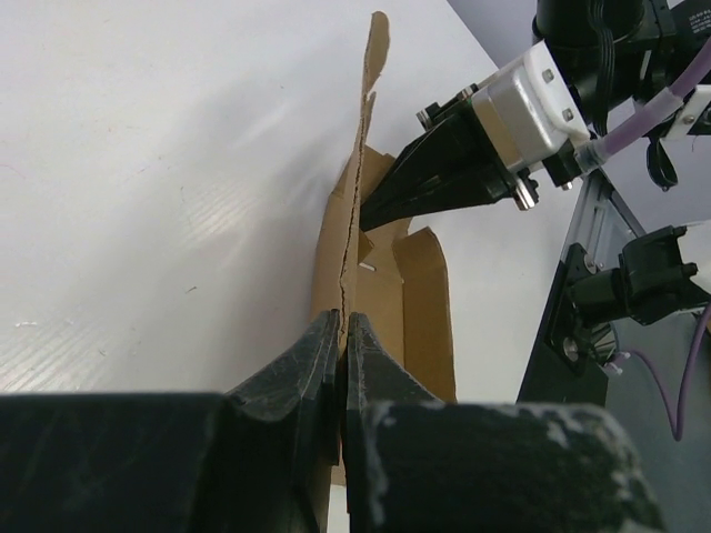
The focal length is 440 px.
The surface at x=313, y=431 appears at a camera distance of 6.9 centimetres.
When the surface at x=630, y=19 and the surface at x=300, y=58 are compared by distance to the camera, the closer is the surface at x=630, y=19.
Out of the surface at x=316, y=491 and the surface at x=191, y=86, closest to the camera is the surface at x=316, y=491.
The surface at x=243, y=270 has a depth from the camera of 31.6 centimetres.
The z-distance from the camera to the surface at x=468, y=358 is 42.4 centimetres.
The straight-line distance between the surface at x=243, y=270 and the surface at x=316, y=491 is 25.7 centimetres.
